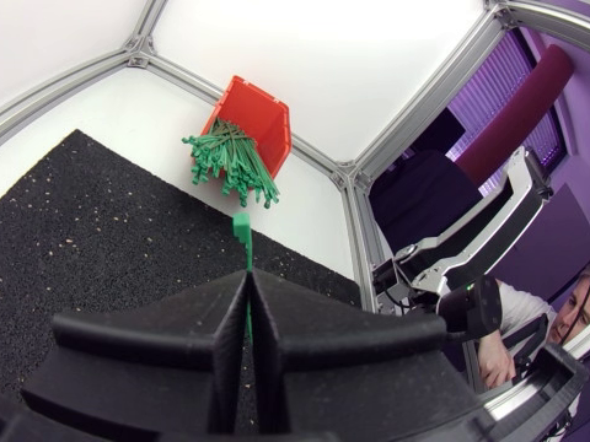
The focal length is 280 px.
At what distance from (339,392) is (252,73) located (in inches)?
28.55

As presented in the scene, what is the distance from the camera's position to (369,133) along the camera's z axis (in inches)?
29.50

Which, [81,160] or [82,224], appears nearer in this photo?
[82,224]

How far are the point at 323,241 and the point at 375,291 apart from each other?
0.501 ft

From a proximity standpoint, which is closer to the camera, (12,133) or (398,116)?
(12,133)

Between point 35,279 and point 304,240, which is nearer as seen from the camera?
point 35,279

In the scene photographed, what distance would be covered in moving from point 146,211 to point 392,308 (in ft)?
1.55

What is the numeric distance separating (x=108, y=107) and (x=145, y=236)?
302 mm

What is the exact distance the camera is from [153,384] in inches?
1.25

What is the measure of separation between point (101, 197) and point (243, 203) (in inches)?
7.65

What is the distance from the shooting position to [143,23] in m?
0.49

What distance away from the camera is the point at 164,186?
38.1cm

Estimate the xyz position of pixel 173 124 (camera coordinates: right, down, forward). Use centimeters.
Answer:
(-24.2, -19.6, 50.2)

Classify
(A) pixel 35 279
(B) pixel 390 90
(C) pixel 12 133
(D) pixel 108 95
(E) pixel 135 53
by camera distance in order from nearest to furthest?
(A) pixel 35 279 → (C) pixel 12 133 → (D) pixel 108 95 → (E) pixel 135 53 → (B) pixel 390 90

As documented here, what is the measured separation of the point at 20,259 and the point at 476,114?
10.898 ft

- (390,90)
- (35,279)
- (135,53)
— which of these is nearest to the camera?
(35,279)

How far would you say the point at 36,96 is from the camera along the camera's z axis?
0.26 m

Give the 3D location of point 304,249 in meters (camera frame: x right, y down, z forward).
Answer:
(0.018, 0.054, 0.523)

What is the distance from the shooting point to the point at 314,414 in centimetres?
3.1

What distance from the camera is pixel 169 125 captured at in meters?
0.49

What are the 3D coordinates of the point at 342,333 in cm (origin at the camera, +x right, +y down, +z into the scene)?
(0.8, 1.9, 4.4)

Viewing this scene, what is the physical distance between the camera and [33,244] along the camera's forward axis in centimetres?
20.1

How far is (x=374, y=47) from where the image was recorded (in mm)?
580
